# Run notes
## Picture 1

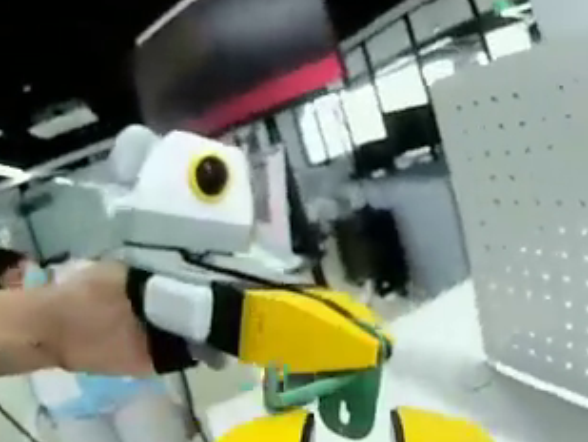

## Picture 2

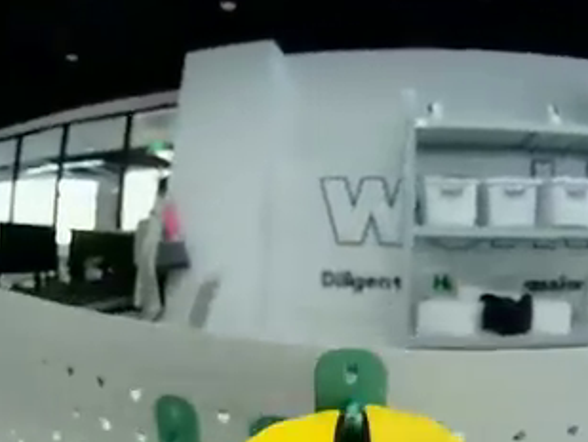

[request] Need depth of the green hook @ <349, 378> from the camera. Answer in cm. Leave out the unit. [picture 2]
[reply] 12.2
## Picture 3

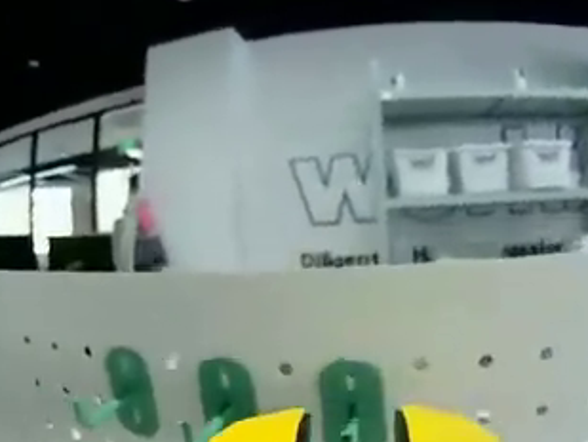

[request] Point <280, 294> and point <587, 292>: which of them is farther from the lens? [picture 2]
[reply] point <280, 294>
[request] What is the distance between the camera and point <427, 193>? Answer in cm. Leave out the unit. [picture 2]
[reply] 192.6
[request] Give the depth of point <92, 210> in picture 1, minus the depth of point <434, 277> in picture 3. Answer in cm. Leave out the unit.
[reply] 467.8
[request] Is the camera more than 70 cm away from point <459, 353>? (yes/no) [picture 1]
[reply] No
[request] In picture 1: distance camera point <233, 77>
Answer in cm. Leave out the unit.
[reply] 78.2
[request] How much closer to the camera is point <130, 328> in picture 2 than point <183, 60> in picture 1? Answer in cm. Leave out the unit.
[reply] 67.2
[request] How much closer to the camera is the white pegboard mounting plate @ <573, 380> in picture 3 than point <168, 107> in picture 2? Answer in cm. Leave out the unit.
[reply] 353.5
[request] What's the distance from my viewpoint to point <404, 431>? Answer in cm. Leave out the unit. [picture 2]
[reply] 9.0
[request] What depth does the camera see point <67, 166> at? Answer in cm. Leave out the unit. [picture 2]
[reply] 405.3
